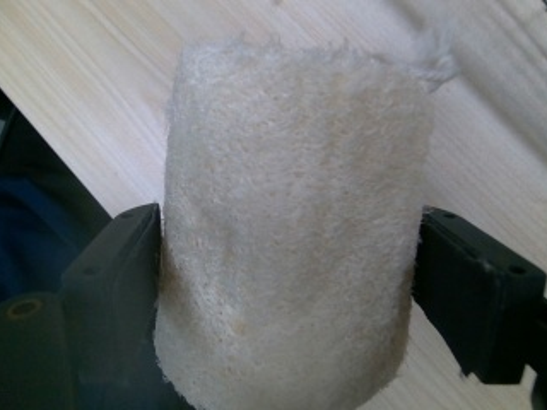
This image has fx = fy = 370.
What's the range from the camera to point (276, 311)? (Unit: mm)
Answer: 75 mm
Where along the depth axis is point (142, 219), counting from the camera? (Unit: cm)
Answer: 8.8 cm
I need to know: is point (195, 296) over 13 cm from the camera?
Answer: no
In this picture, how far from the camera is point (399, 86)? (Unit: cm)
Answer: 6.9 cm
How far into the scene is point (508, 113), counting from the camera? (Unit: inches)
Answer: 5.8 in
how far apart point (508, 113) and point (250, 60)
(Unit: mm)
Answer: 124 mm
